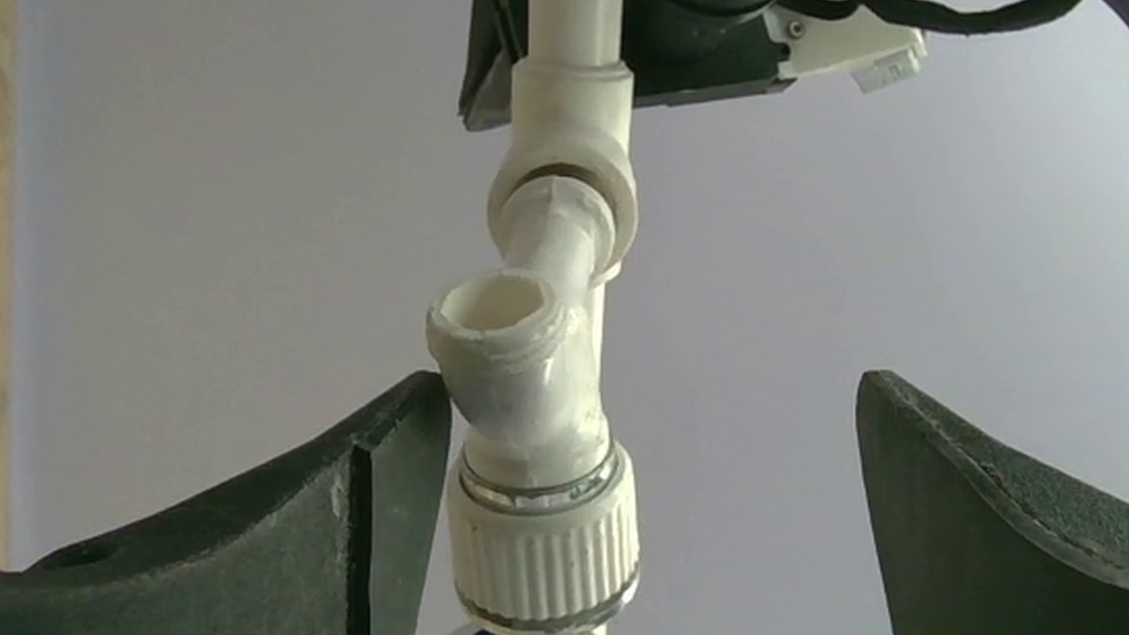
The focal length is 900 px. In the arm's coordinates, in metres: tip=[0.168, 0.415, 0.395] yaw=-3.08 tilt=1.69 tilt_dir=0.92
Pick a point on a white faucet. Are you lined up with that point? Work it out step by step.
White faucet: pixel (539, 401)
Spot straight below the gripper: (548, 386)
Offset right in the image ≈ -0.001 m
Offset up in the image ≈ 0.002 m
Image right, in the arm's axes = (cos(yaw), sin(yaw)) = (cos(-3.08), sin(-3.08)) = (-0.998, -0.062)
Image up, in the arm's axes = (-sin(yaw), cos(yaw)) = (0.062, -0.998)
Move = offset right * image right + offset up * image up = -0.001 * (-0.998, -0.062) + 0.002 * (0.062, -0.998) = (0.001, -0.002) m
New position = tip + move = (0.168, 0.415) + (0.001, -0.002) = (0.169, 0.413) m
Length of the move = sqrt(0.001^2 + (-0.002)^2) = 0.002 m
Lined up (within 0.02 m)? 0.002 < 0.02, so yes
